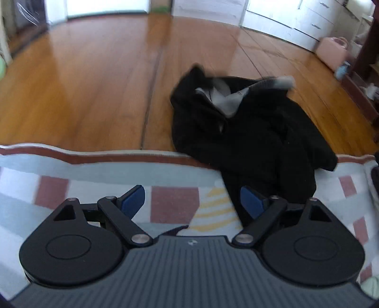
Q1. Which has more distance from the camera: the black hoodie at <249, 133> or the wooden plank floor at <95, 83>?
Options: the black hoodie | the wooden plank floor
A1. the wooden plank floor

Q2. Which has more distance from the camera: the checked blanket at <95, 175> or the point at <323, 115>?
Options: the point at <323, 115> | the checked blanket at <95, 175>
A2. the point at <323, 115>

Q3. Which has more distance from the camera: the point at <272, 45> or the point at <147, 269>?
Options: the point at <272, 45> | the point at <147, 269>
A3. the point at <272, 45>

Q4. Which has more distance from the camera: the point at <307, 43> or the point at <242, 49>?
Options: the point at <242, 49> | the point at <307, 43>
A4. the point at <307, 43>

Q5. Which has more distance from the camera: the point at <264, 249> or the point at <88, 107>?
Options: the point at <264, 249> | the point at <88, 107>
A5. the point at <88, 107>

